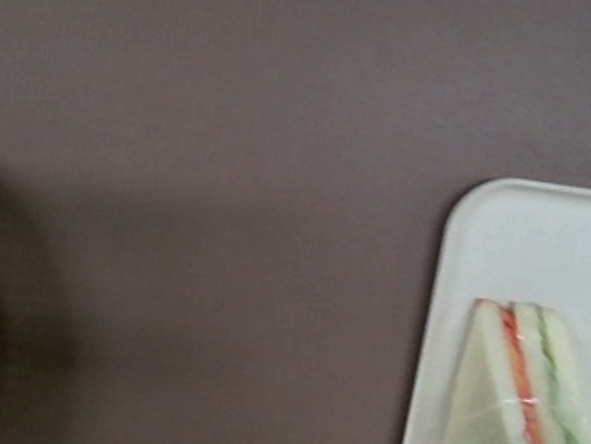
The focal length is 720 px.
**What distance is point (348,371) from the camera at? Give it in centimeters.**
about 42.7 cm

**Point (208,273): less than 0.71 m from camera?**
yes

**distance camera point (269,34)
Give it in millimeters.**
about 404 mm

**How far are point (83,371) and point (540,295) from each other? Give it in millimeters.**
about 276 mm

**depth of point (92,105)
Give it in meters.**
about 0.411 m

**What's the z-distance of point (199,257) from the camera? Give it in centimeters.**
about 42.0 cm

